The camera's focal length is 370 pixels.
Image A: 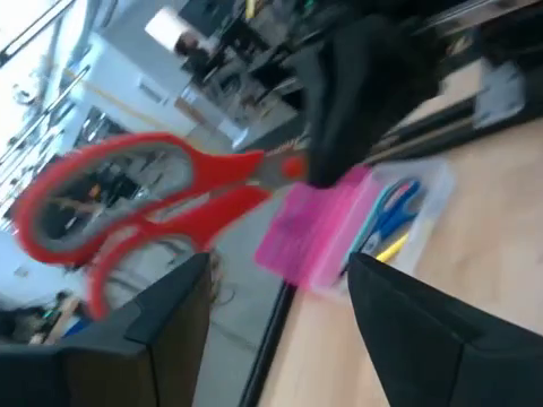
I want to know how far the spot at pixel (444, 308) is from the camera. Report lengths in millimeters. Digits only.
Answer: 72
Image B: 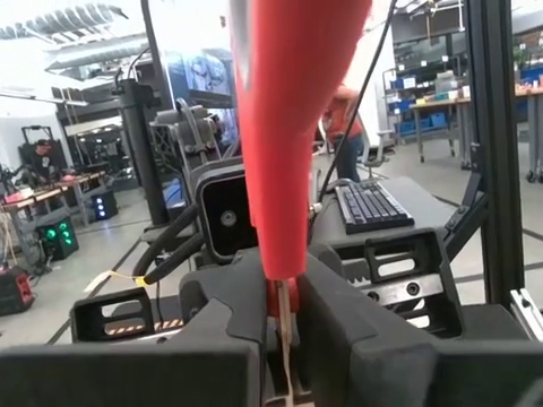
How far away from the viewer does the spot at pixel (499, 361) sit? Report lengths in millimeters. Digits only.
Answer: 37
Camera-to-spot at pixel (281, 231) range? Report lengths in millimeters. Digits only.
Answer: 72
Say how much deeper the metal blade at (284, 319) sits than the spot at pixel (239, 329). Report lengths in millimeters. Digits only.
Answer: 28
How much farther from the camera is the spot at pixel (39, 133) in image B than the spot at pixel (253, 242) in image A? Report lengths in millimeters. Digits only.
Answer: 2061
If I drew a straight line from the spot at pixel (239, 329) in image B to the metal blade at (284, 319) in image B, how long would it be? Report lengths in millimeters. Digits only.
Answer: 30
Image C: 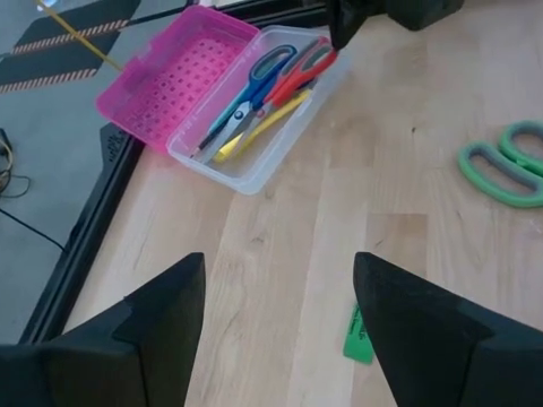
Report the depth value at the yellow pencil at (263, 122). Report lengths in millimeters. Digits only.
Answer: 411
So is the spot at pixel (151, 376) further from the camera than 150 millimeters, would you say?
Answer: No.
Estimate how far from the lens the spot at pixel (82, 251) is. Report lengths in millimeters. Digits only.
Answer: 401
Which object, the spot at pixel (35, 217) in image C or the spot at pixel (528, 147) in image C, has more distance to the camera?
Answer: spot at pixel (35, 217) in image C
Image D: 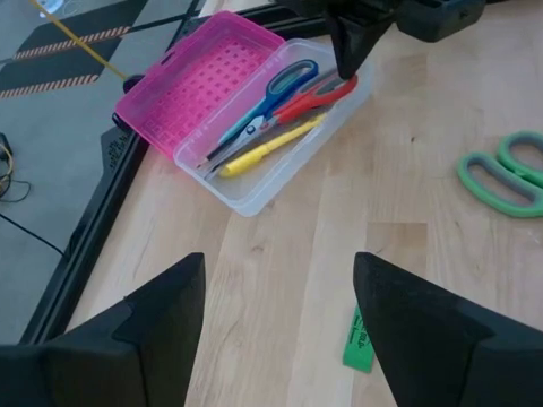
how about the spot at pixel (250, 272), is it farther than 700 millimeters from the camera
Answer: No.
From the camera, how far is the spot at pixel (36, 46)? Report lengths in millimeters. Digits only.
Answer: 3209
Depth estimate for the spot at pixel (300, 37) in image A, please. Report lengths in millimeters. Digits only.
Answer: 221
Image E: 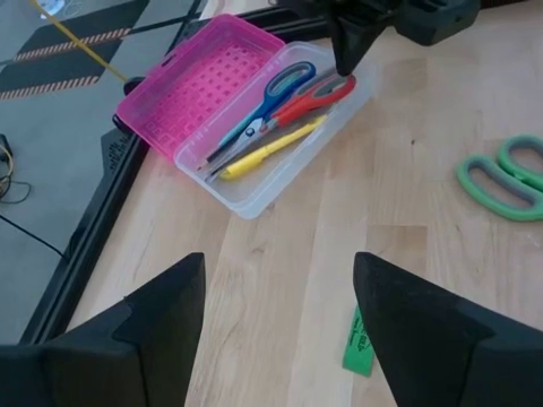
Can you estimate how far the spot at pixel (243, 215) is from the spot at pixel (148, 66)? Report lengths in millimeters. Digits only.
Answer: 2320
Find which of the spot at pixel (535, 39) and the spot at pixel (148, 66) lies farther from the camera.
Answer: spot at pixel (148, 66)
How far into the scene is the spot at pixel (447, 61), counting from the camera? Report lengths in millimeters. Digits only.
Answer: 403
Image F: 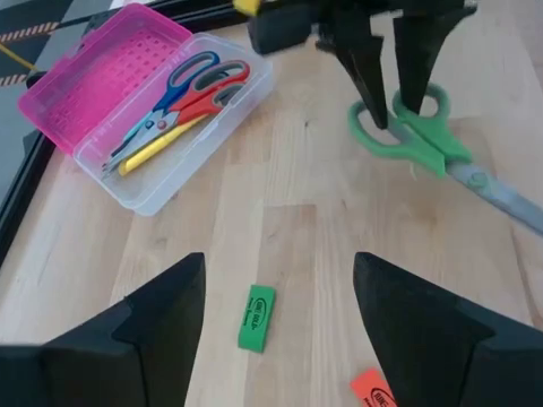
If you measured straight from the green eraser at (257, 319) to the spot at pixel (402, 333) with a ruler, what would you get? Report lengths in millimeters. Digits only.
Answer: 211
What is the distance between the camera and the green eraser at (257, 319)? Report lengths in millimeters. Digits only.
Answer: 280
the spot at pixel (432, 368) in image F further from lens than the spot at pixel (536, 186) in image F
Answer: No.
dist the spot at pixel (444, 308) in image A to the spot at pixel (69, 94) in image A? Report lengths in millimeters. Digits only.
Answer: 5080
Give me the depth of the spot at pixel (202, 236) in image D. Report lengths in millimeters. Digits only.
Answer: 384
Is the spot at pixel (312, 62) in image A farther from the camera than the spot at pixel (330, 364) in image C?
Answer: No.
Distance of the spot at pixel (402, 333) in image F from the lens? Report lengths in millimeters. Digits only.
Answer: 81
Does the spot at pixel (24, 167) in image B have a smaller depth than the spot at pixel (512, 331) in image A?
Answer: No.
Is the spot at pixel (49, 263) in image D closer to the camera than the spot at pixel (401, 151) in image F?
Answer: No.
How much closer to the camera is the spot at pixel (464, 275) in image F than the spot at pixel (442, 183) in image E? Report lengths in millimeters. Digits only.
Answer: 66
